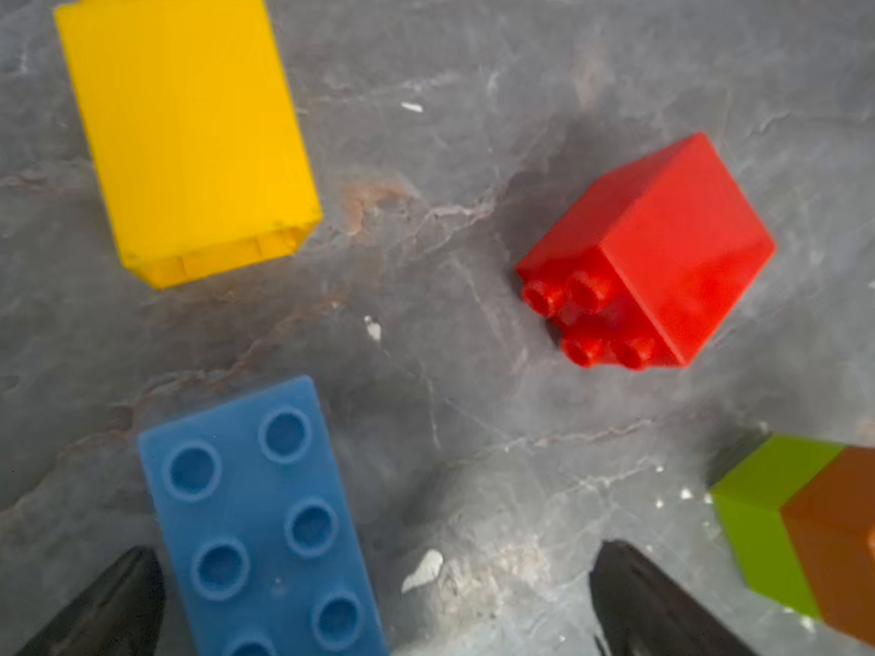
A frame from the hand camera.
If some code reports x(the yellow brick at x=190, y=128) > x(the red brick at x=654, y=252) for this photo, which way across the image, left or right, does its x-axis run? Answer in JSON.
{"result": "left"}
If the red brick at x=654, y=252 is to end up where the blue brick at x=273, y=562 is now, must it go right or left in the camera view? Answer in JSON.
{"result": "left"}
Is the claim 'the blue brick at x=273, y=562 is not on the left side of the photo' correct? Answer in JSON.
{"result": "no"}
Rotate the picture 90 degrees clockwise: which edge, bottom or top, is the yellow brick at x=190, y=128 now closer to? Answer in JSON.
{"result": "top"}
